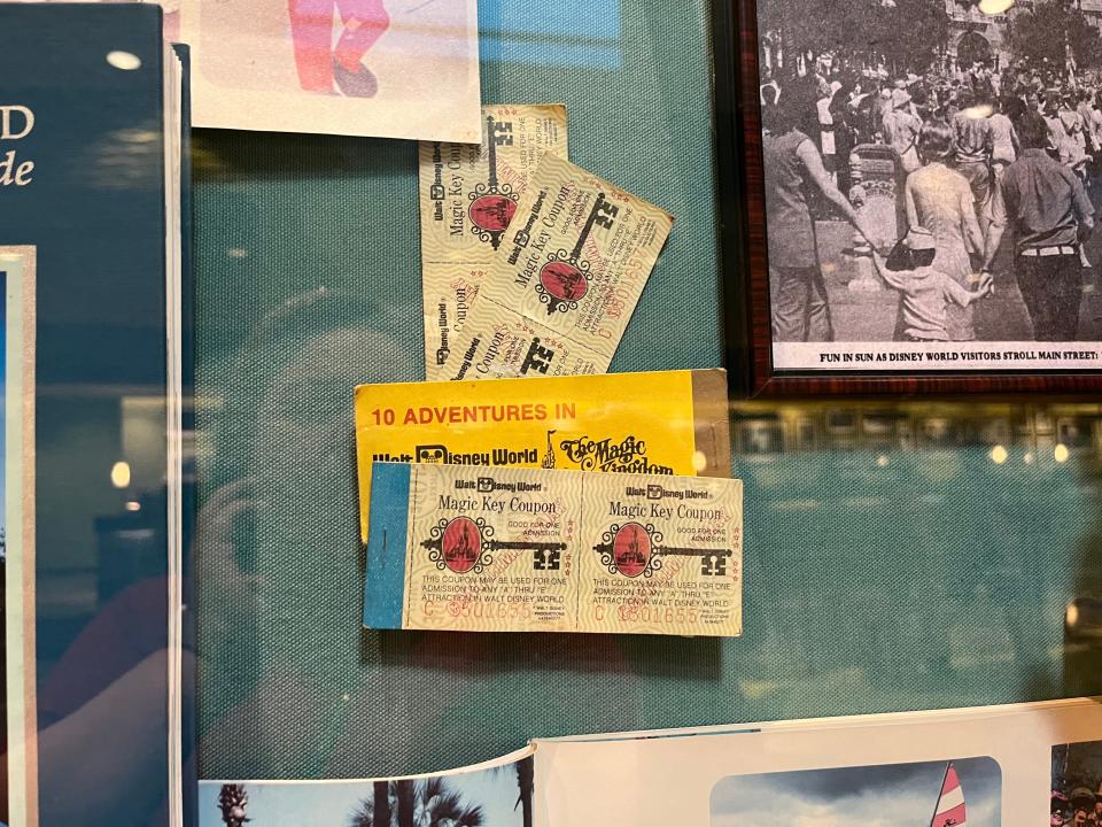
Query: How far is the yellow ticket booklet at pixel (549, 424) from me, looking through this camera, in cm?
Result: The depth is 43.1 cm.
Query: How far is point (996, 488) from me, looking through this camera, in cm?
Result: The depth is 46.3 cm.
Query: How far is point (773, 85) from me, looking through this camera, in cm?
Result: The depth is 44.0 cm.
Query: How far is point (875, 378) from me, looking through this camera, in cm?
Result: The depth is 44.2 cm.
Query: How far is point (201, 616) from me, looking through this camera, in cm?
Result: The depth is 42.1 cm.
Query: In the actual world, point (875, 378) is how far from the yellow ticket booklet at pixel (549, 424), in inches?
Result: About 4.9 in.
